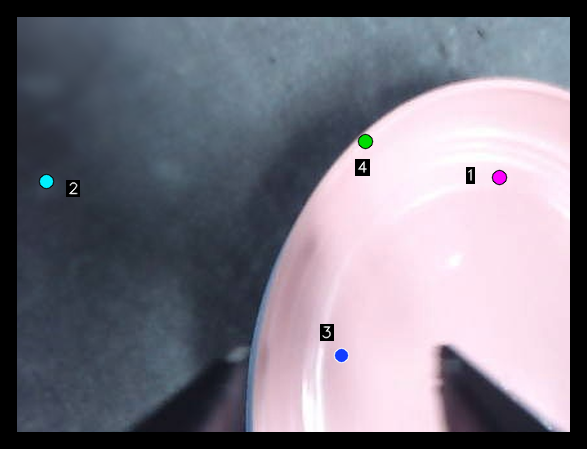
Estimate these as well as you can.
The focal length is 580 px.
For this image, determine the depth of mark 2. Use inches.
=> Roughly 7.1 in
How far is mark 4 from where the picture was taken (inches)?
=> Roughly 6.7 in
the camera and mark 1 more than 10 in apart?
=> No
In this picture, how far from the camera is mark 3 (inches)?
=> Roughly 7.3 in
